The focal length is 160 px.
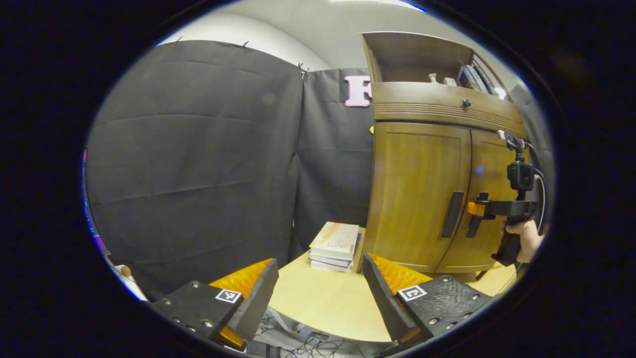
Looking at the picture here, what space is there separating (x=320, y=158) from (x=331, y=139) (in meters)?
0.19

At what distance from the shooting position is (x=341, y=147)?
44.77 inches

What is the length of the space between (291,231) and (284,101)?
3.776 ft

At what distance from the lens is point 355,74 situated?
107.2cm

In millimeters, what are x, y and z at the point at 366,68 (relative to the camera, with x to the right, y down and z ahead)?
(437, -1132, 1033)

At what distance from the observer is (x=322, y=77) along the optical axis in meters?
1.16

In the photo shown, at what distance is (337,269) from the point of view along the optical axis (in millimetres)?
615

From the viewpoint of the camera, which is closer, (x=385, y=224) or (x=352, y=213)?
(x=385, y=224)

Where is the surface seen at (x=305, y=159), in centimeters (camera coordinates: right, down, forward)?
(-9.5, -17.9, 119.7)

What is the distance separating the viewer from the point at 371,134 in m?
1.06

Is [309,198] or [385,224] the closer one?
[385,224]

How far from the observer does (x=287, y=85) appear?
1079 mm

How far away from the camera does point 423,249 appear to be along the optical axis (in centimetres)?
43.3

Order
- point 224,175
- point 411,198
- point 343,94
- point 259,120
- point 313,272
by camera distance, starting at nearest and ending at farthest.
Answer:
point 411,198, point 313,272, point 224,175, point 259,120, point 343,94

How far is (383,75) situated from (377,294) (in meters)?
1.16

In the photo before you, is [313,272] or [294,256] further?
[294,256]

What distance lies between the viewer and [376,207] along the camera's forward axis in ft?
1.66

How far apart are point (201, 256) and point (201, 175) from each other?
1.745 feet

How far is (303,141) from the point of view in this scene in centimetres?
119.2

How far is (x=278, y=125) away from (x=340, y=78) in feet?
2.46

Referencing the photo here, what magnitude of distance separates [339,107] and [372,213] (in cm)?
100.5

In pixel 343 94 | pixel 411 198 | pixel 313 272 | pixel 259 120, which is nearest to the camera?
pixel 411 198

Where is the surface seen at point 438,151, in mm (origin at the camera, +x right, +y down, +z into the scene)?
(374, -98, 376)
